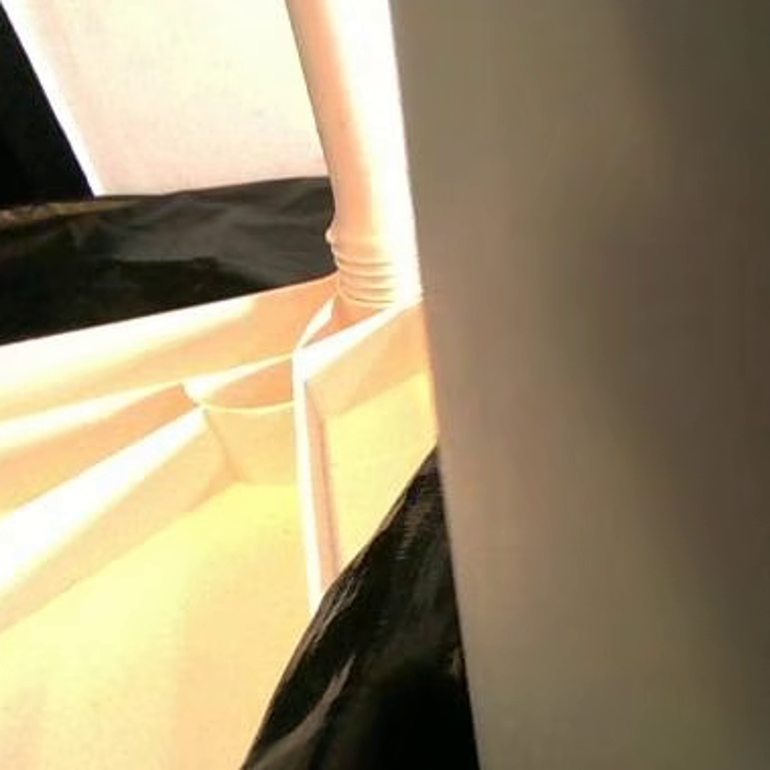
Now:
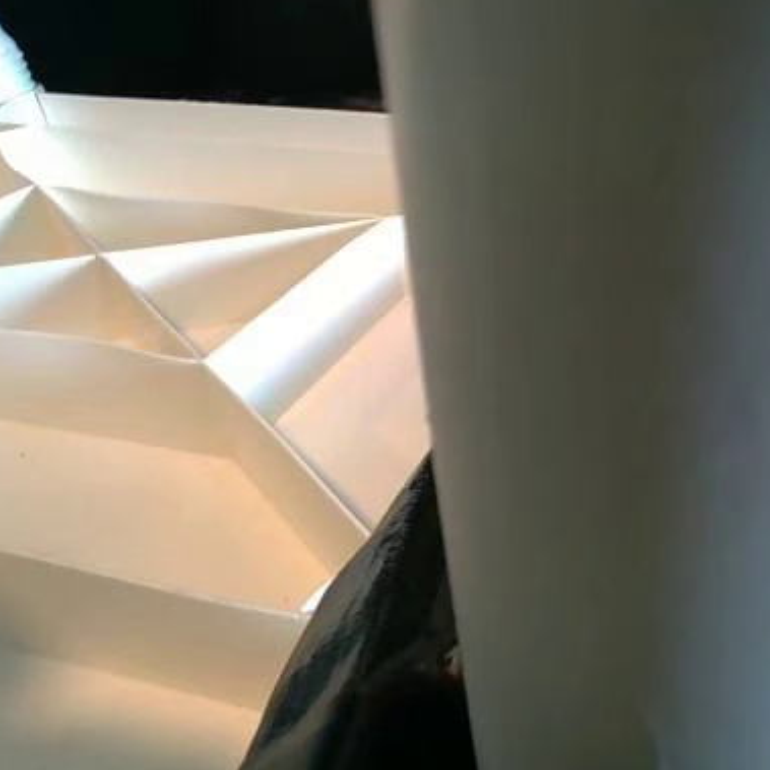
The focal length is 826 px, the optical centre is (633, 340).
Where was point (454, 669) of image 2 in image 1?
on the gripper
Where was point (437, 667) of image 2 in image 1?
on the gripper
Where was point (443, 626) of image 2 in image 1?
on the gripper
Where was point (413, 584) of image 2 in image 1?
on the gripper
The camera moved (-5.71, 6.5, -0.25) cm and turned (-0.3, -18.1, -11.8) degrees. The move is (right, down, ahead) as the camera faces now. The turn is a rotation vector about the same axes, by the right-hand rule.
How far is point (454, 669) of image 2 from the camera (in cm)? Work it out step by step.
Same point in image 1: it moves with the camera, so can't triangulate
Estimated depth ≈ 6.1 cm
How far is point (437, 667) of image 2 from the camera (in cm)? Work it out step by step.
Same point in image 1: it moves with the camera, so can't triangulate
Estimated depth ≈ 6.1 cm
